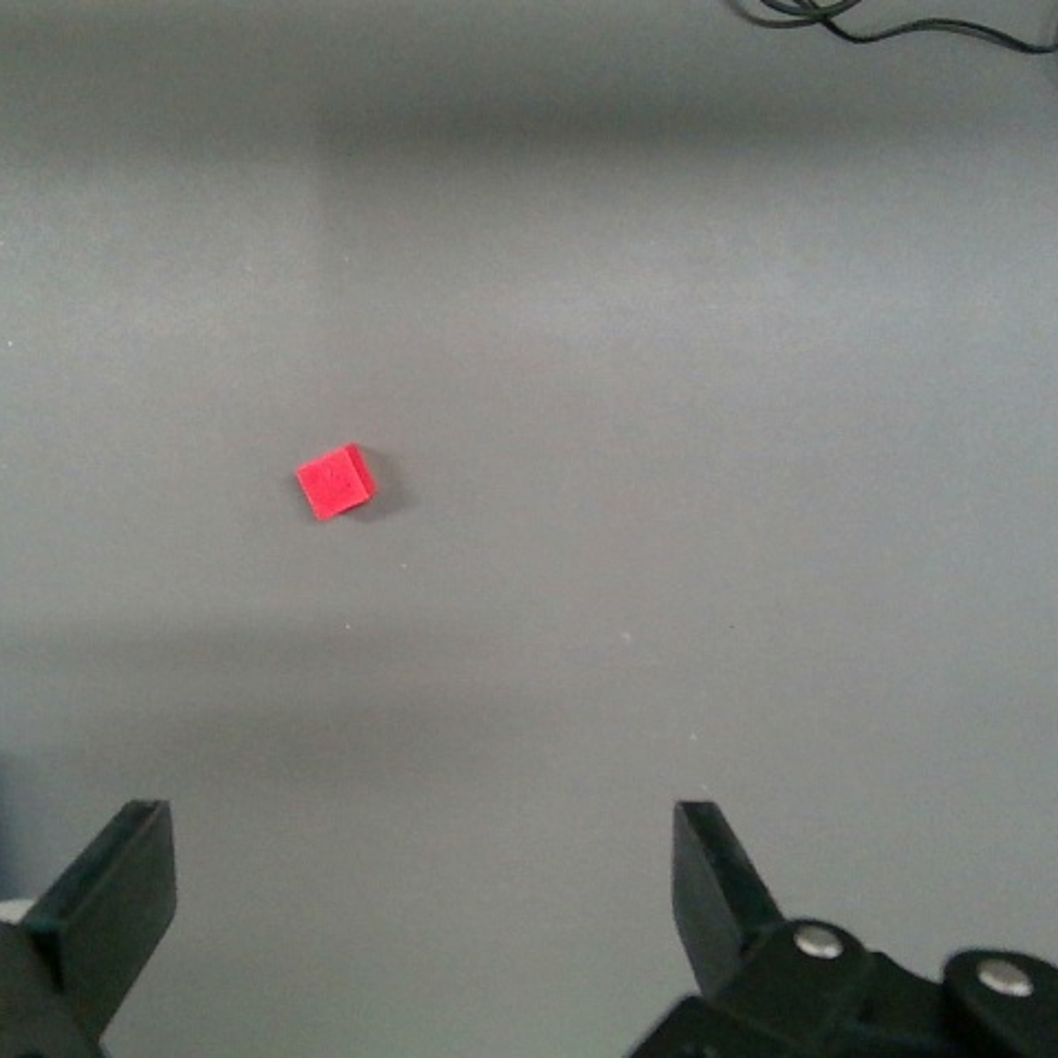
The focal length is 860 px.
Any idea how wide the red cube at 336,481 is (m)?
roughly 0.046 metres
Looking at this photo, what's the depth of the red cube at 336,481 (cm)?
The camera is 55.3 centimetres from the red cube at 336,481.
